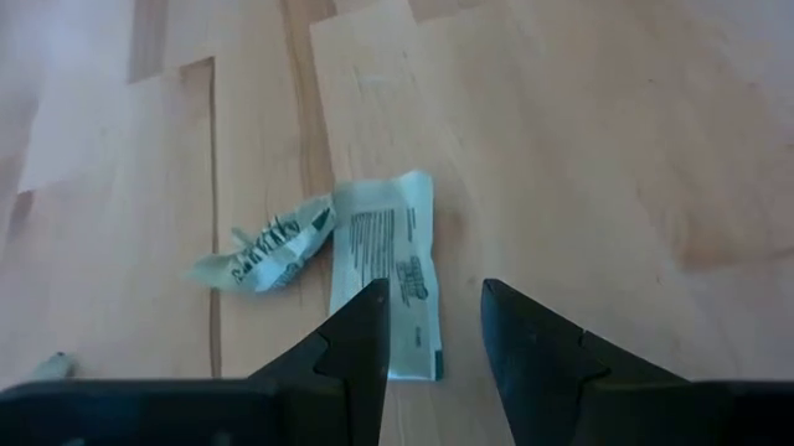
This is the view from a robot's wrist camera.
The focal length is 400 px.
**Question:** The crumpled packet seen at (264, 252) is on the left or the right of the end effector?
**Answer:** left

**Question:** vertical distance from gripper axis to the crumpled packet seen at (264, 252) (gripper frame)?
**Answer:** 8 mm up

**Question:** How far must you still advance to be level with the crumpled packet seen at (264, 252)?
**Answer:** ~12 mm

